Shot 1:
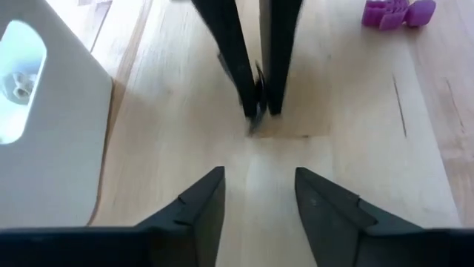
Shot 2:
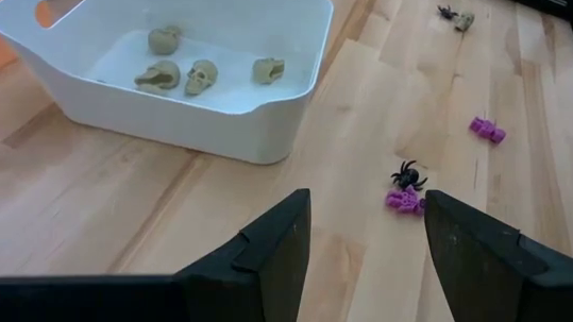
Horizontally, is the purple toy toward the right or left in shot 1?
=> Right.
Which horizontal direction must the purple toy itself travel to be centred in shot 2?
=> Left.
